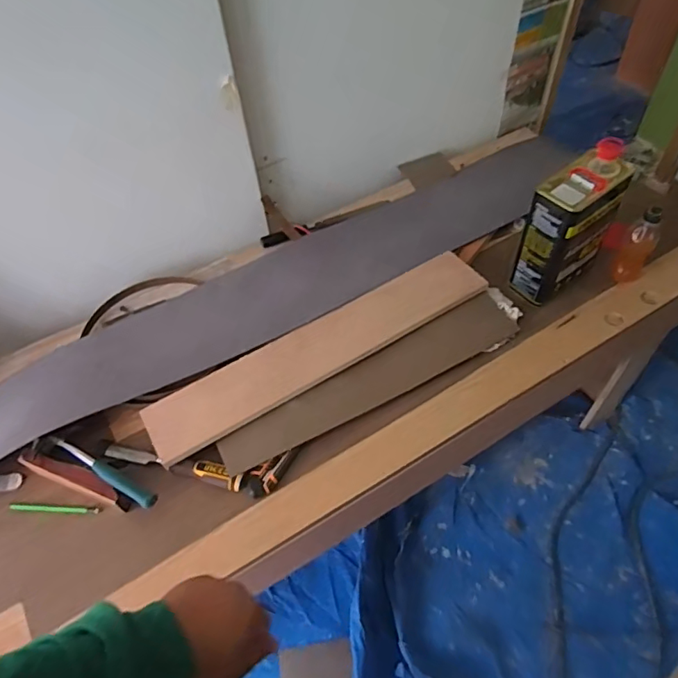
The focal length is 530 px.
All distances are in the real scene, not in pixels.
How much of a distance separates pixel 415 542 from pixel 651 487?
642 mm

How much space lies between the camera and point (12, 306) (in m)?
0.993

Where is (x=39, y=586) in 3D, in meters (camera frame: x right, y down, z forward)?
(-0.450, 0.373, 0.797)

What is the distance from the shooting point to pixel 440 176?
4.168 feet

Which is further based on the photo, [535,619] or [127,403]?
[535,619]

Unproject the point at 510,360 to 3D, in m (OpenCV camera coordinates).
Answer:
(0.307, 0.039, 0.946)

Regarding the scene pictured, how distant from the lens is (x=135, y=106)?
0.898 m

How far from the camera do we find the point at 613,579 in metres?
1.273

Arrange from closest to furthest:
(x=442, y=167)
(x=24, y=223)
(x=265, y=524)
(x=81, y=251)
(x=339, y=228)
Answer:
1. (x=265, y=524)
2. (x=24, y=223)
3. (x=81, y=251)
4. (x=339, y=228)
5. (x=442, y=167)

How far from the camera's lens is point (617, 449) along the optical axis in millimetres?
1489

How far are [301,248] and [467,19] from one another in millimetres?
599

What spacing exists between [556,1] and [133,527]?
137.5 cm

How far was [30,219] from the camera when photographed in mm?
914

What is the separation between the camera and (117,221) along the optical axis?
101.1 cm

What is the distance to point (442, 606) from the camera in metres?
1.267

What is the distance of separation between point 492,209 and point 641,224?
29.3cm

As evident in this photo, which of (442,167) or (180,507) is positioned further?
(442,167)

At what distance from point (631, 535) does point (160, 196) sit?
135.8 centimetres

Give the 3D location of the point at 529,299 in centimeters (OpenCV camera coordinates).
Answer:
(37.3, -7.7, 103.6)

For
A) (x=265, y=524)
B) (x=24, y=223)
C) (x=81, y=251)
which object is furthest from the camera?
(x=81, y=251)

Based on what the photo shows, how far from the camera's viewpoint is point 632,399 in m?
1.549

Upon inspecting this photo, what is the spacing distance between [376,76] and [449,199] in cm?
30.2

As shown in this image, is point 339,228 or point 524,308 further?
point 339,228
